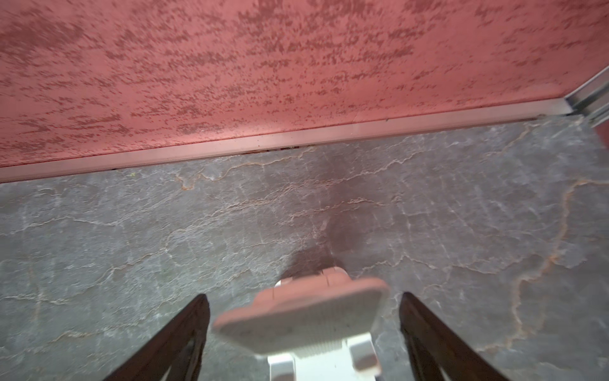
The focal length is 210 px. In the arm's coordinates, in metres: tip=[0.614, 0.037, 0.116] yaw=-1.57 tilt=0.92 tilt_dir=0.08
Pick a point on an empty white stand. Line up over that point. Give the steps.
Empty white stand: at (306, 317)
Going straight down, the gripper lands at: (301, 308)
Gap right in the picture: about 0.003 m
Gap up in the picture: about -0.002 m
Picture right, in the arm's axes = (cos(yaw), sin(yaw)) = (cos(-1.57), sin(-1.57)) = (0.001, -1.000)
Picture up, in the arm's axes = (-sin(yaw), cos(yaw)) = (1.000, 0.001)
Move = gap right * picture right + gap up * picture up = 0.003 * (0.001, -1.000) + (-0.002) * (1.000, 0.001) = (-0.002, -0.003) m
New position = tip + move = (0.614, 0.037) + (-0.002, -0.003) = (0.612, 0.034) m
Length of the move = sqrt((-0.002)^2 + (-0.003)^2) = 0.004 m
Lined up before moving (within 0.02 m)? 0.004 < 0.02, so yes
